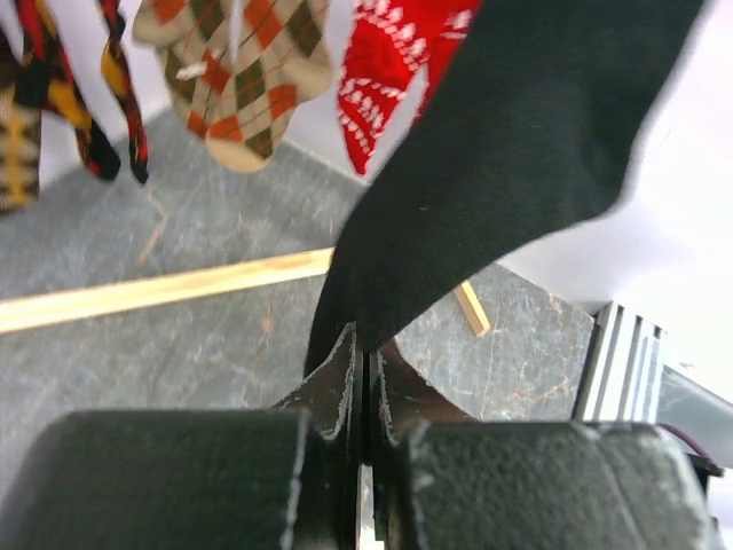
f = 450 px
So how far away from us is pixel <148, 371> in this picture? 463 mm.
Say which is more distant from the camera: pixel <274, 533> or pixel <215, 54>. Pixel <215, 54>.
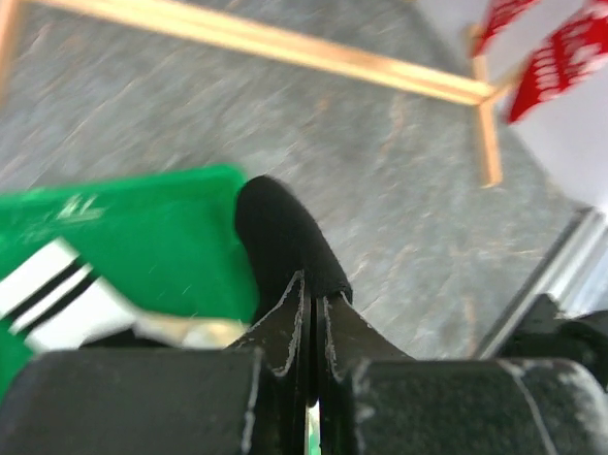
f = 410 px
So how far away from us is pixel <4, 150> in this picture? 388 mm.
